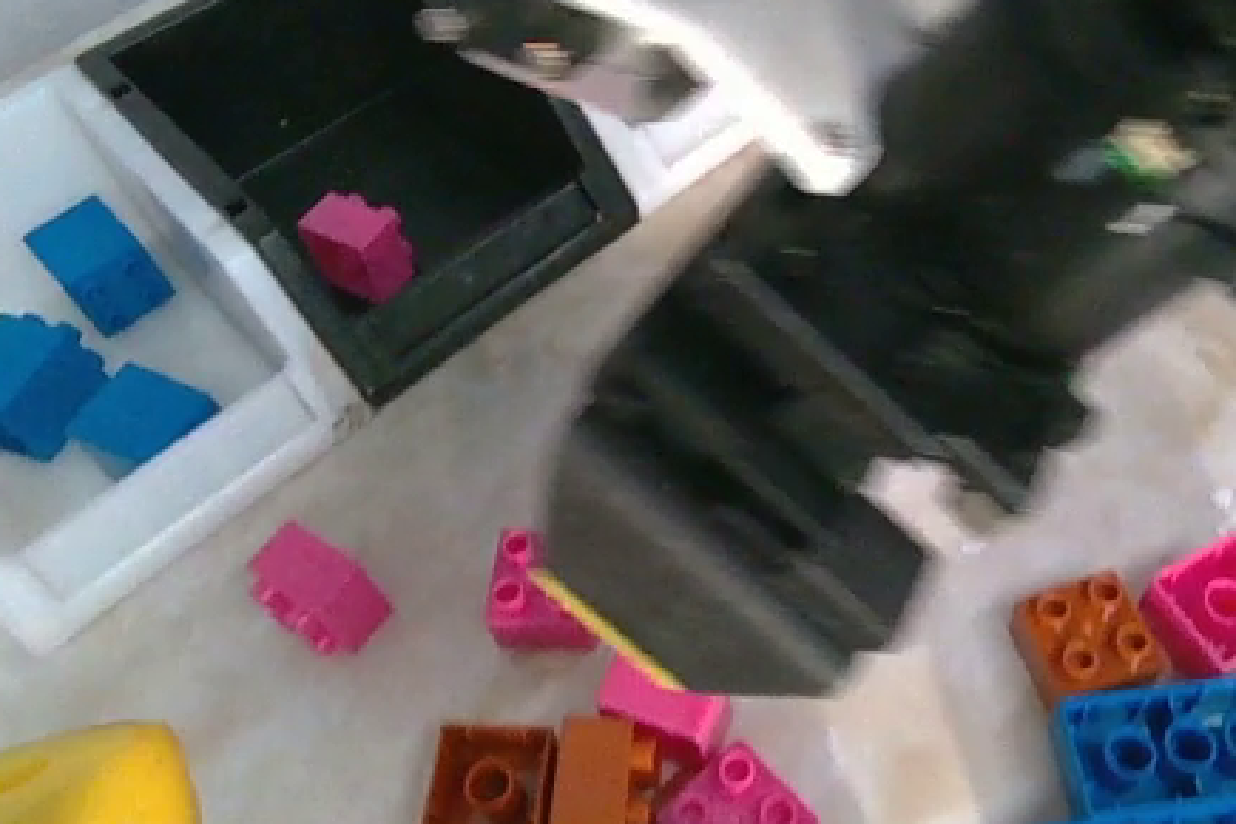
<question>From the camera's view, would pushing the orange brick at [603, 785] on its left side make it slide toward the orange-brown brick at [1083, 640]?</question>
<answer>yes</answer>
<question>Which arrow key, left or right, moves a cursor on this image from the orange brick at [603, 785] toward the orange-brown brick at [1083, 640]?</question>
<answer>right</answer>
